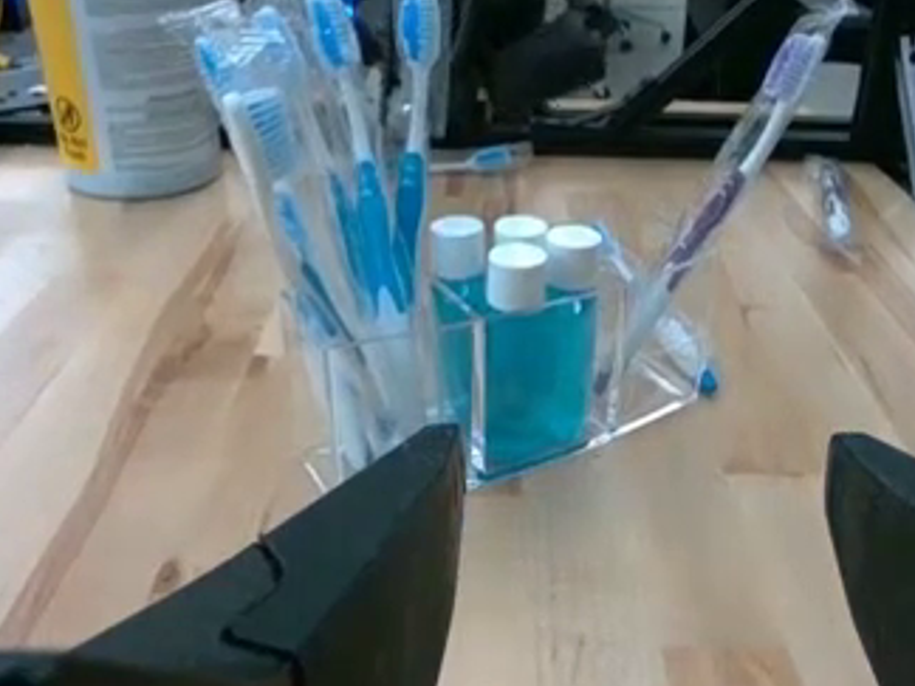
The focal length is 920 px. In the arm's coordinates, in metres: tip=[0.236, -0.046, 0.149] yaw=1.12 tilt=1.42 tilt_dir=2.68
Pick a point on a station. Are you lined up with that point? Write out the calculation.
Station: pixel (498, 314)
Spot straight below the gripper: below the picture
Offset right in the picture ≈ -0.031 m
Offset up in the picture ≈ 0.227 m
Picture right, in the arm's axes = (cos(yaw), sin(yaw)) = (cos(1.12), sin(1.12)) = (0.436, 0.900)
Picture up, in the arm's axes = (-sin(yaw), cos(yaw)) = (-0.900, 0.436)
Move = offset right × picture right + offset up × picture up = -0.031 × (0.436, 0.900) + 0.227 × (-0.900, 0.436) = (-0.218, 0.071) m
Target = tip + move = (0.236, -0.046) + (-0.218, 0.071) = (0.018, 0.025) m
Distance to move = √((-0.218)² + 0.071²) = 0.229 m
Lined up (within 0.02 m)? 0.229 ≥ 0.02, so no
